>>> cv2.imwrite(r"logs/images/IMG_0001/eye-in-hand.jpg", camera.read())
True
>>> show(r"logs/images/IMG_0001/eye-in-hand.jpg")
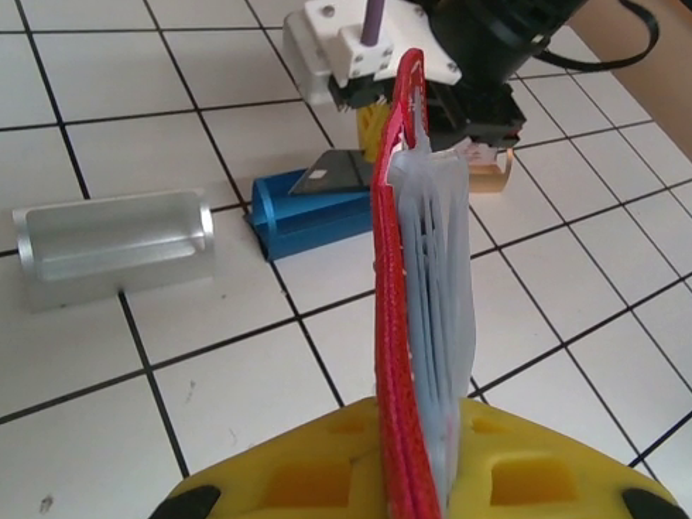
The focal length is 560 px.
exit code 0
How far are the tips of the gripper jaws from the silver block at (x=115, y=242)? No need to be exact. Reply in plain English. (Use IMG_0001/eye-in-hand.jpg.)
That's about 31 cm.
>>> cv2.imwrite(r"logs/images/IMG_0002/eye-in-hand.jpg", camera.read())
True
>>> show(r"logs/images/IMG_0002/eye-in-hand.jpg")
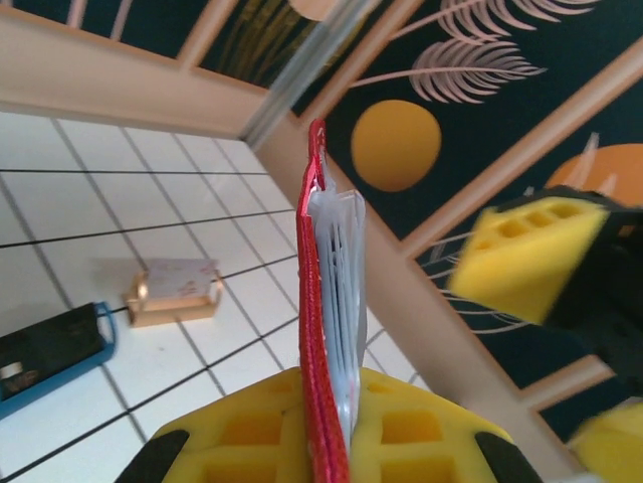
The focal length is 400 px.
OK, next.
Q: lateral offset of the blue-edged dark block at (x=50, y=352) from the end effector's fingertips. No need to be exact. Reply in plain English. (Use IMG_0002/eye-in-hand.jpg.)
Looks like 22 cm left.
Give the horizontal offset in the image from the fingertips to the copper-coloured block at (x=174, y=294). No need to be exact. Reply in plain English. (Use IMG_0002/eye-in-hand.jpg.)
Just about 17 cm left.
